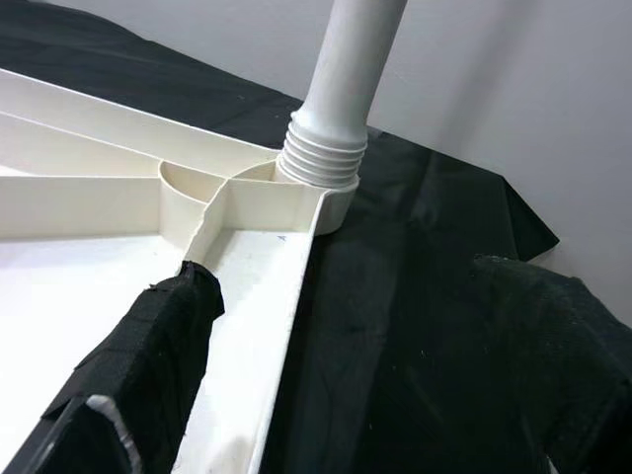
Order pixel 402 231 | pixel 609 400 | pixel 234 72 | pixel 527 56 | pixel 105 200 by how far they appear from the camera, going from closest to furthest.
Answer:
pixel 609 400
pixel 105 200
pixel 402 231
pixel 527 56
pixel 234 72

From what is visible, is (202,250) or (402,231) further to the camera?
(402,231)

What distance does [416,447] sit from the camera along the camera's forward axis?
0.180m

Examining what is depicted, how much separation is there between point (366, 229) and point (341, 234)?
0.092ft

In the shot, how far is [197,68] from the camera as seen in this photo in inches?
22.13

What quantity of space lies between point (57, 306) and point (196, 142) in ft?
0.476

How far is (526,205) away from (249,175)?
0.402 m

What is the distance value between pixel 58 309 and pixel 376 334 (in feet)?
0.545

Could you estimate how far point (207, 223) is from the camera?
0.235 meters

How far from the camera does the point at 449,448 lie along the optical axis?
0.604 feet

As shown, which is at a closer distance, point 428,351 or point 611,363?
point 611,363

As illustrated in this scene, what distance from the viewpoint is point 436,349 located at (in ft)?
0.788

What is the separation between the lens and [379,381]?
209 mm

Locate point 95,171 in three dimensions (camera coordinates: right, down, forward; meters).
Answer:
(-0.142, -0.042, 0.257)

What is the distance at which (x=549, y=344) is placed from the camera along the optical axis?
0.244 ft

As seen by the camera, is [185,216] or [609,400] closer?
[609,400]

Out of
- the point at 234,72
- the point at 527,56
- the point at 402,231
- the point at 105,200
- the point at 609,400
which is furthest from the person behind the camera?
the point at 234,72

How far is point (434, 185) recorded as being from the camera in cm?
44.6

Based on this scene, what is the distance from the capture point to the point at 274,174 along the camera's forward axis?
0.289 m

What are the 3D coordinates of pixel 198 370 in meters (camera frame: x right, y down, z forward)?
(-0.026, 0.029, 0.089)

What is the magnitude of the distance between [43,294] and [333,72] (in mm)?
199

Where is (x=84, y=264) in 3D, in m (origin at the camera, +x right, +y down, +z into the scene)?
(-0.127, 0.015, 0.220)

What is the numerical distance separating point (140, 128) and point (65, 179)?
0.321 ft
